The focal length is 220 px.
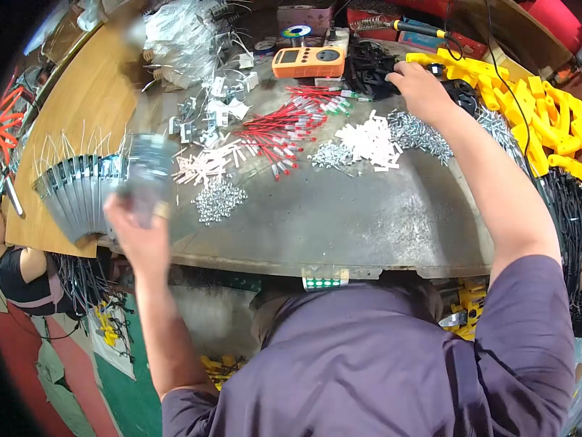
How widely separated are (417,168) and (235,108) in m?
0.33

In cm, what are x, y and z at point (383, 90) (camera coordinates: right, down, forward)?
(17.2, -25.2, 35.5)

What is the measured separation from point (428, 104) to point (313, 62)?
20.3 centimetres

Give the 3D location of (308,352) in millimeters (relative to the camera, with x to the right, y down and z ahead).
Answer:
(16, 148, 215)

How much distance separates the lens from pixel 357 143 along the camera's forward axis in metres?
0.33

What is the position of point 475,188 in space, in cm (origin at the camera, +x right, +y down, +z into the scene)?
(24.5, -4.4, 22.1)

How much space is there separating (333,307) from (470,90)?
1.687ft

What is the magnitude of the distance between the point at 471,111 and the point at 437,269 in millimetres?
317

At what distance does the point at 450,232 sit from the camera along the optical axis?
28.9cm

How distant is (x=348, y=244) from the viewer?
309mm

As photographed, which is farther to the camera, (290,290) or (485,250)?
(290,290)

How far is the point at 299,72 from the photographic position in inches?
13.29

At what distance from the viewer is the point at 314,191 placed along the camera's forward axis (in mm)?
334

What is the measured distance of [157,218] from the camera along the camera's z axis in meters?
0.25

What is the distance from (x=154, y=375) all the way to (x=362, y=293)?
1.285 ft

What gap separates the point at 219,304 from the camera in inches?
42.77

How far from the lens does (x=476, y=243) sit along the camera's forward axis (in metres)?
0.28

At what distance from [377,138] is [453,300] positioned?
3.368 feet

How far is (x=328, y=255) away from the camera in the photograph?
309mm
